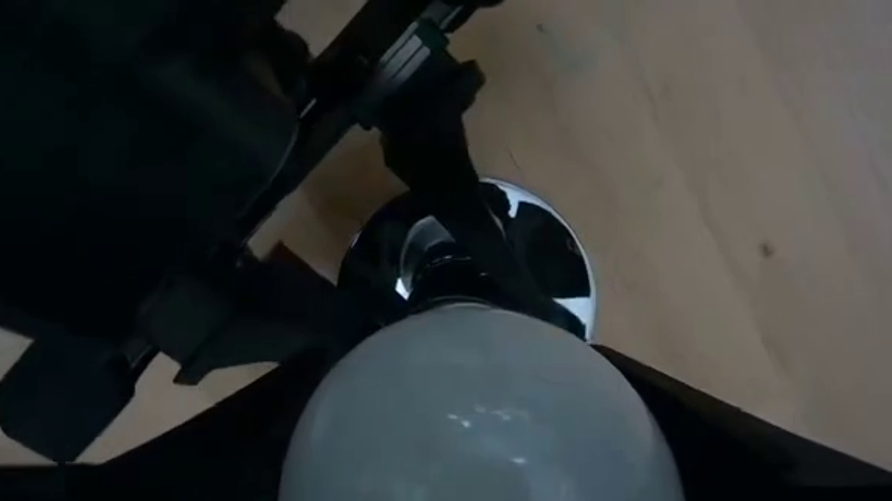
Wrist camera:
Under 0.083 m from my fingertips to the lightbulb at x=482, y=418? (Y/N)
Y
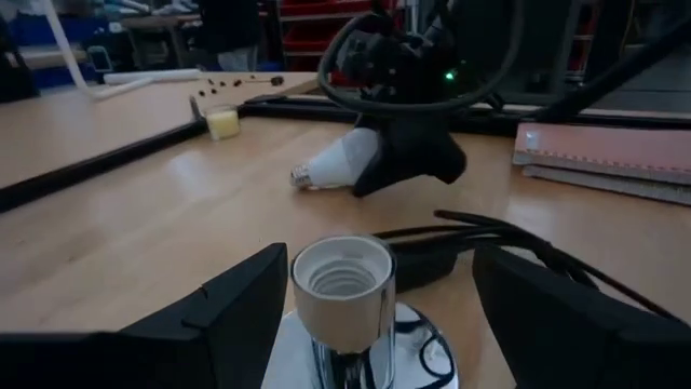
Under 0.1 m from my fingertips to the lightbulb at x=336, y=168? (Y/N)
N
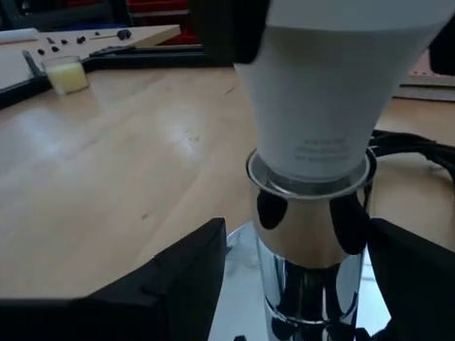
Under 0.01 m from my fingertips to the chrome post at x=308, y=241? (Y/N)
N
